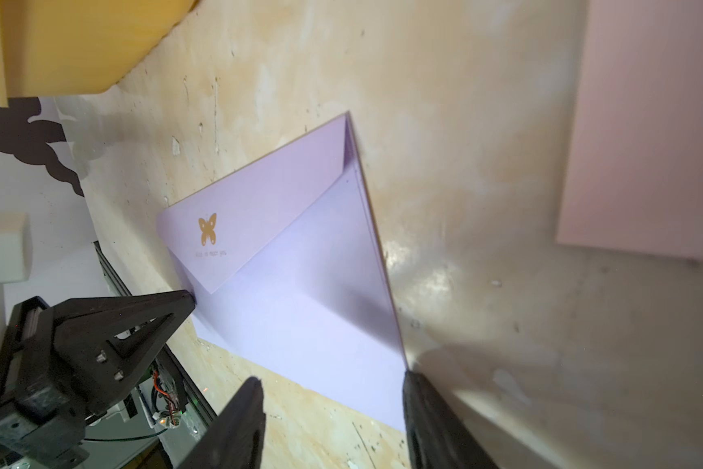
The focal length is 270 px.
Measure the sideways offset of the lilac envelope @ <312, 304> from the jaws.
Left 11 millimeters.
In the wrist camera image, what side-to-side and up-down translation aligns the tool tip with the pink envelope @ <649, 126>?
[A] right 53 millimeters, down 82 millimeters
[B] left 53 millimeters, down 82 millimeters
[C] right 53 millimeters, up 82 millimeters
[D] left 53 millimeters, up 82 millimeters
C
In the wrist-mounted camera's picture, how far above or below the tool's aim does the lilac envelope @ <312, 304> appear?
Up 6 millimeters.
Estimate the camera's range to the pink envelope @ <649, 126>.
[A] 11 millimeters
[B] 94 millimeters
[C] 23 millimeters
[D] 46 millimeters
D
